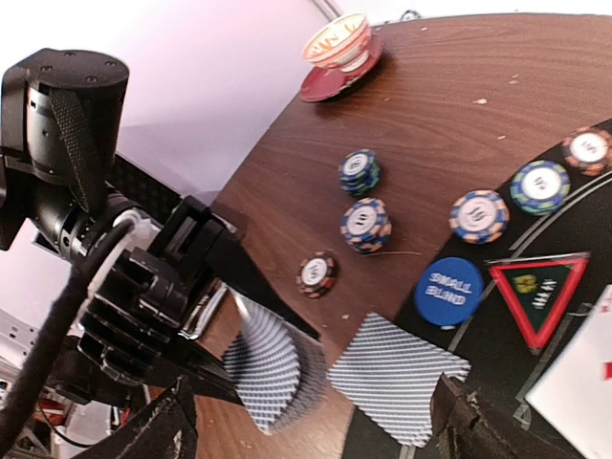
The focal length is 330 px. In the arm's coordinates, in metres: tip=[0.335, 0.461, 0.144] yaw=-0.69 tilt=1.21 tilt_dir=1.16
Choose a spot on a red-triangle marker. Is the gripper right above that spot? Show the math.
Red-triangle marker: pixel (536, 339)
Going straight down, the gripper lands at: (436, 417)
Error right in the picture: about 0.072 m
Error up in the picture: about 0.028 m
Picture right, in the arm's axes = (cos(yaw), sin(yaw)) = (cos(-0.69), sin(-0.69)) = (0.771, -0.637)
Picture up, in the arm's axes = (-sin(yaw), cos(yaw)) = (0.637, 0.771)
Move = error right * picture right + error up * picture up = 0.072 * (0.771, -0.637) + 0.028 * (0.637, 0.771) = (0.073, -0.024) m
New position = tip + move = (0.335, 0.461) + (0.073, -0.024) = (0.408, 0.437) m
Length of the move = sqrt(0.073^2 + (-0.024)^2) = 0.077 m
Lined up (within 0.02 m)? 0.077 >= 0.02, so no
